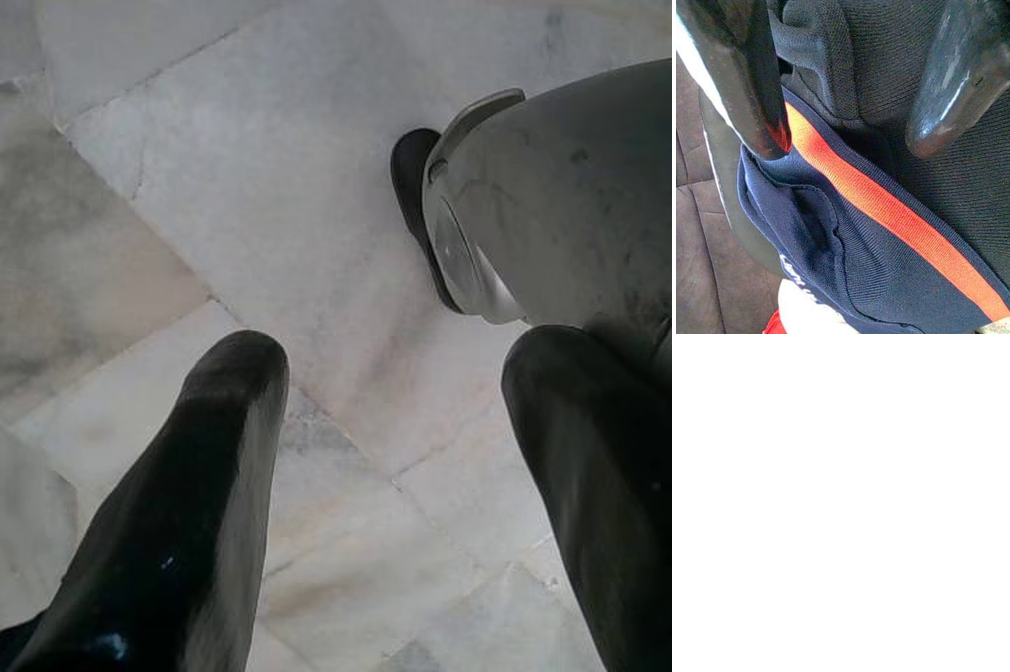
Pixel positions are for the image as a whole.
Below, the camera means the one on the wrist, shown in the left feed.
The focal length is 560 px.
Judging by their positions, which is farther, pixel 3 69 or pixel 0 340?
pixel 0 340

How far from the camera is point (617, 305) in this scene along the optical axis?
93 millimetres

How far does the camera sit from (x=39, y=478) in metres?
0.715

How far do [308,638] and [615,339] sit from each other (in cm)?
78.0

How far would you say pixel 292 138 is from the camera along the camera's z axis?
564mm

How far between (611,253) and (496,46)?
1.681ft

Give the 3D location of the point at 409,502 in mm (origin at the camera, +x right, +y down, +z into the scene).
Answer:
(88, 199, 671)

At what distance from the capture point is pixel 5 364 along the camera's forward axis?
0.666 meters

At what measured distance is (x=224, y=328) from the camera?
0.624 meters

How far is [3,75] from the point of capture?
568 mm

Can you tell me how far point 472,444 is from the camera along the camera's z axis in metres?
0.644

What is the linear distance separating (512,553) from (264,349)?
677 millimetres

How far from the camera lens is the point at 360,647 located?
0.749 meters

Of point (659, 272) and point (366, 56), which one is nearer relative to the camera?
point (659, 272)

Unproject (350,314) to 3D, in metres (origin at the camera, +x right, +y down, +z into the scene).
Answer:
(0.016, -0.023, 0.611)

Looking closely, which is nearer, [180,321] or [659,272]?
[659,272]

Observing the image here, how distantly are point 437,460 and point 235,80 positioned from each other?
0.457m
